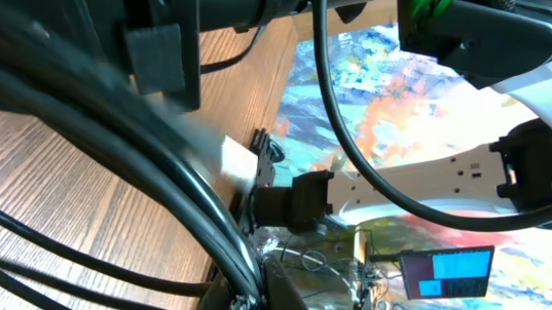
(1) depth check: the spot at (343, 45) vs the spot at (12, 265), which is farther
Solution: The spot at (343, 45).
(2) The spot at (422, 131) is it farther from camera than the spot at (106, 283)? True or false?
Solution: True.
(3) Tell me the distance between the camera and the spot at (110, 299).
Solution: 30.5 centimetres.
